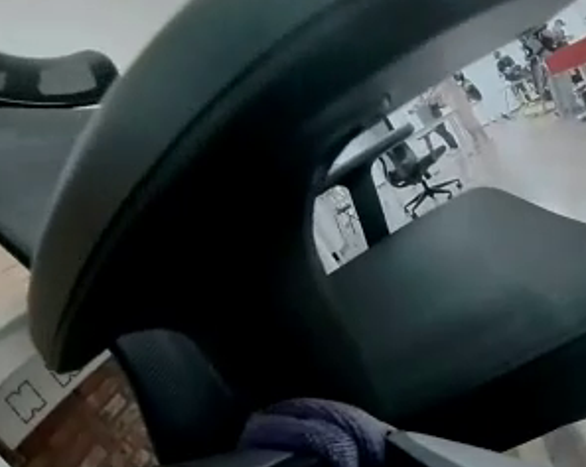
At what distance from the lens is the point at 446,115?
3818mm

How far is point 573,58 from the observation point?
1814mm

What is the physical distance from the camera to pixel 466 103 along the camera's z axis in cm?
370.7

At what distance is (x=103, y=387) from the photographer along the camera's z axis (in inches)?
34.09

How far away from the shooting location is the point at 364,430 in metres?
0.083

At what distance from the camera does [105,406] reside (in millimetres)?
830
